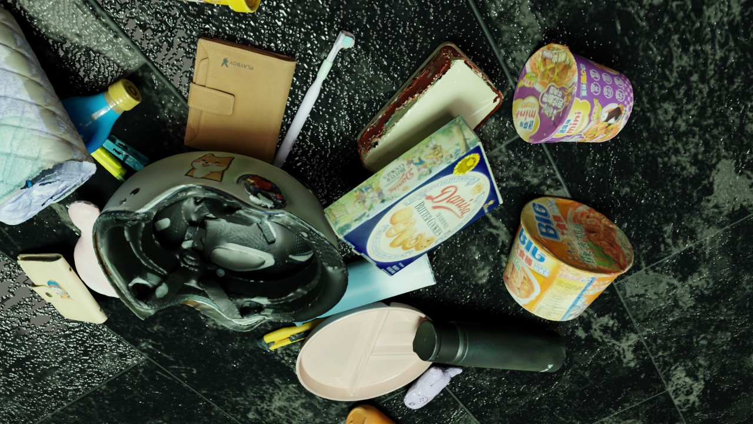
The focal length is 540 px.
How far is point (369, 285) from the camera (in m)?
0.727
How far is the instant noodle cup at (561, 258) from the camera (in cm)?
73.4
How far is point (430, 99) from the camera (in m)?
0.595
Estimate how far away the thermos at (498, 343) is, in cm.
84.2
